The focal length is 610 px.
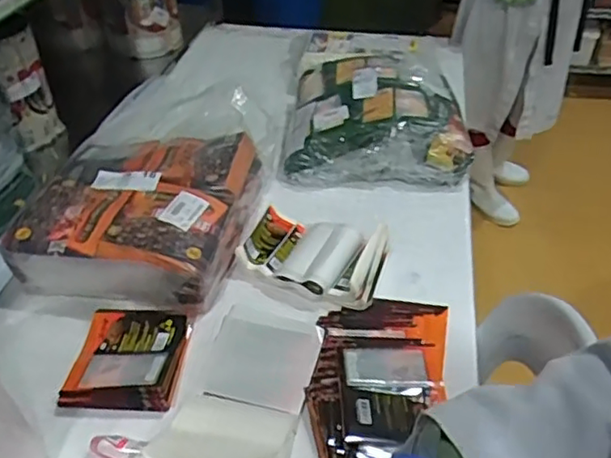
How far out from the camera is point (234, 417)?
0.775m

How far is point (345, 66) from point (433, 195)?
14.83 inches

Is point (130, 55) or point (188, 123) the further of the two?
point (130, 55)

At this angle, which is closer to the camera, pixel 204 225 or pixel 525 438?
pixel 525 438

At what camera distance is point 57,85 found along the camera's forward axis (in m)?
2.425

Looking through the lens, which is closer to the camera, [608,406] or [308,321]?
[608,406]

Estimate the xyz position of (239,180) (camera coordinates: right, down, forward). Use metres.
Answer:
(-0.114, -0.083, 1.064)

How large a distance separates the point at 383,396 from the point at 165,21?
193.0cm

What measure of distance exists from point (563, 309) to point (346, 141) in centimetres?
52.1

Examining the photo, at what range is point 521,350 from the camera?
0.907 meters

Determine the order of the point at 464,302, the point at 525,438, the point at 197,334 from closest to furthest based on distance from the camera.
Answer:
1. the point at 525,438
2. the point at 197,334
3. the point at 464,302

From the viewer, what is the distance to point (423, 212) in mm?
1150

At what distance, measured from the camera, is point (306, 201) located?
1.173 metres

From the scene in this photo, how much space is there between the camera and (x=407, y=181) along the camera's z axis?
119.9cm

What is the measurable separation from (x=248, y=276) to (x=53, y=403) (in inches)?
13.40

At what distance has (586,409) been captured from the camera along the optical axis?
320 millimetres

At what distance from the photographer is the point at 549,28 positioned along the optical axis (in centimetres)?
160.5

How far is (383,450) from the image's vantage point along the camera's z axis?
751 millimetres

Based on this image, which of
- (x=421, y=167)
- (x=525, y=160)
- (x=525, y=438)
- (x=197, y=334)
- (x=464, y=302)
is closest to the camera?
(x=525, y=438)

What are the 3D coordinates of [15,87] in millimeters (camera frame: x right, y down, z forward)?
(-801, -391, 1737)

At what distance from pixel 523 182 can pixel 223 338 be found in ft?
5.895

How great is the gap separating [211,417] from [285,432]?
0.095 meters

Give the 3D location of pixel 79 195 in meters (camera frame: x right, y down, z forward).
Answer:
(-0.356, -0.053, 0.986)
